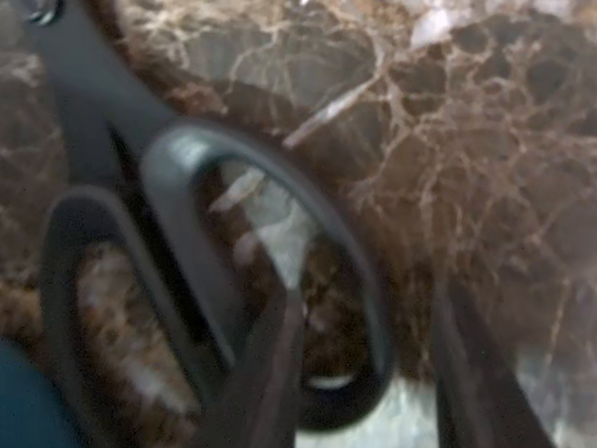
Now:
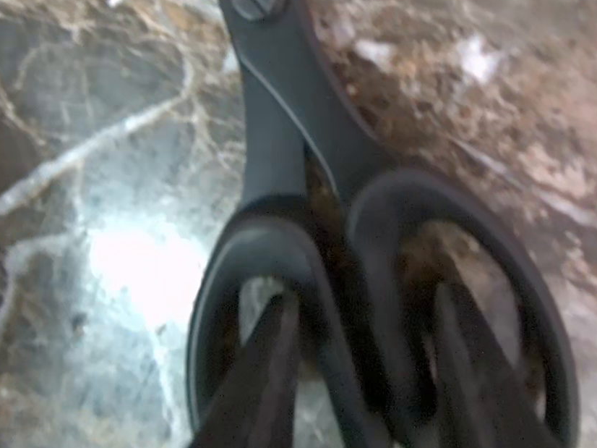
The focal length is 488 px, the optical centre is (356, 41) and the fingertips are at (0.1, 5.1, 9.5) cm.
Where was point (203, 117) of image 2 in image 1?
[397, 94]
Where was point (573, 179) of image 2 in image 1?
out of view
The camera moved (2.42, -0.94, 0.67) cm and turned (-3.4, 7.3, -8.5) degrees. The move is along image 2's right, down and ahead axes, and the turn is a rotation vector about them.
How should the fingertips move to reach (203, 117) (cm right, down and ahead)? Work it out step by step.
In image 1: (397, 94)
Lens distortion: small
With the camera's turn undone = (397, 94) rotated by (3.4, -7.3, 8.5) degrees = (329, 66)
Disparity in x = 329 - 203 = 126 px
Pixels from centre = 329 - 356 = -27 px
Depth = (focal length * move right - pixels from centre * move ahead) / disparity = (488 * 2.42 - (-27) * 0.67) / 126 = (1180.96 - (-18.09)) / 126 = 1199.05 / 126 = 9.5 cm
Right of the camera = (x - centre x) * depth / focal length = (203 - 356) * 9.5 / 488 = -3.0 cm
Down from the camera = (y - centre y) * depth / focal length = (117 - 41) * 9.5 / 488 = 1.5 cm
Offset = (right, down, depth) - fingertips = (-3.0, 1.5, 9.5) - (0.1, 5.1, 9.5) = (-3.1, -3.6, 0.0) cm
Between the fingers? no
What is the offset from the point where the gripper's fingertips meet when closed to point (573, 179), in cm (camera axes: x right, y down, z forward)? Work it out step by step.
In image 1: out of view, so can't triangulate
Depth by eye ≈ 9.6 cm
Right of the camera ≈ 4.3 cm
Down from the camera ≈ 2.5 cm
Offset = (right, down, depth) - fingertips = (4.3, 2.5, 9.6) - (0.1, 5.1, 9.5) = (4.2, -2.6, 0.1) cm
Between the fingers? no
